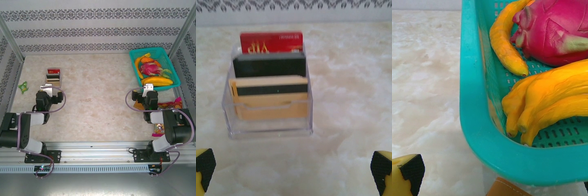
The side offset from the fingertips to the card holder at (x=508, y=190) works out to 0.5 centimeters to the right.
Aligning the fingers with the card holder at (x=508, y=190), as seen in the wrist camera, takes a vertical move of 5.5 centimeters down.
Moving straight along its axis, the tool tip reaches the level of the card holder at (x=508, y=190) after 2.1 centimeters.
